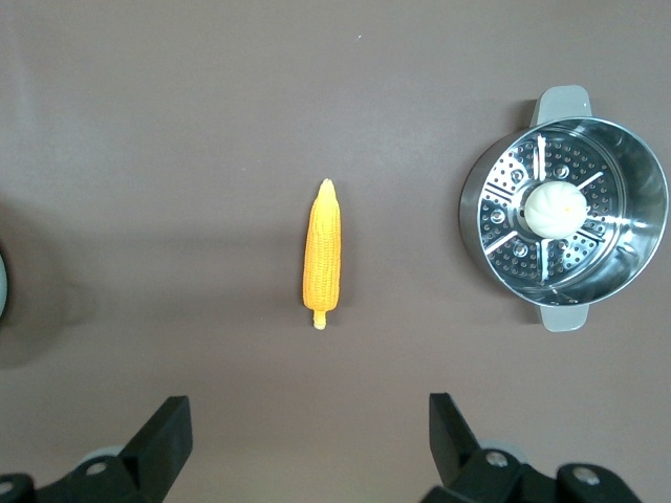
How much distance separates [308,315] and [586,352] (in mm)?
420

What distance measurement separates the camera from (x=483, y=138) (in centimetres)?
55.1

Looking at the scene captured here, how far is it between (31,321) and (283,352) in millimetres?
376

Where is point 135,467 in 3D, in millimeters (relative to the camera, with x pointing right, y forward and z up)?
(-56, 112, -60)

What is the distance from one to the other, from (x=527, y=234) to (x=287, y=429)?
46.2 cm

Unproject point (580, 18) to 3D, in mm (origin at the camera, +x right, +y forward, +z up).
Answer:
(317, 526, 307)

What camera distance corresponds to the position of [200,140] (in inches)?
21.77

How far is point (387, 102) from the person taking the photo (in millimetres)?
544

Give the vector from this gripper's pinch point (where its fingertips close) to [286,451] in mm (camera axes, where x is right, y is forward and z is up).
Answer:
(-69, 468, -250)

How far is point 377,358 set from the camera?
0.606 m

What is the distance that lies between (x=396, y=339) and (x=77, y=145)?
0.527 m

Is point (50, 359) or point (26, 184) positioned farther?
point (50, 359)

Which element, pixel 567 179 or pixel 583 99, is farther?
pixel 567 179

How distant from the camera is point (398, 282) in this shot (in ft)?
1.924

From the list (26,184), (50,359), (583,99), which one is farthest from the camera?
(50,359)

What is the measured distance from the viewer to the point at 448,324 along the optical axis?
597mm

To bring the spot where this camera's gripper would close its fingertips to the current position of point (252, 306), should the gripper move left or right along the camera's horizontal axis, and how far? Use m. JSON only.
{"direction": "left", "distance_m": 0.115}

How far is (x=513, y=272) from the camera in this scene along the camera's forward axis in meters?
0.585

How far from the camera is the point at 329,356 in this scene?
60.6 cm

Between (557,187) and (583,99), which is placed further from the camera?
(557,187)

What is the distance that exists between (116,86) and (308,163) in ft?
0.909

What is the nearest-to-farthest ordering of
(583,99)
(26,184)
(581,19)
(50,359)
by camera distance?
1. (583,99)
2. (581,19)
3. (26,184)
4. (50,359)

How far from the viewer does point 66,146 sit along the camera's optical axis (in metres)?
0.554

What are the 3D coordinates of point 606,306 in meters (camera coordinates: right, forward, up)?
(0.396, 0.592, -0.079)

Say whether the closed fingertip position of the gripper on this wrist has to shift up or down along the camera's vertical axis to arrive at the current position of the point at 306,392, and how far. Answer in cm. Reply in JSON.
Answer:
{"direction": "down", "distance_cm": 15.2}

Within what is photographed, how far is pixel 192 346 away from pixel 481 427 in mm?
459

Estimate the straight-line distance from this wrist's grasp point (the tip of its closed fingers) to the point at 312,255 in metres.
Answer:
0.384
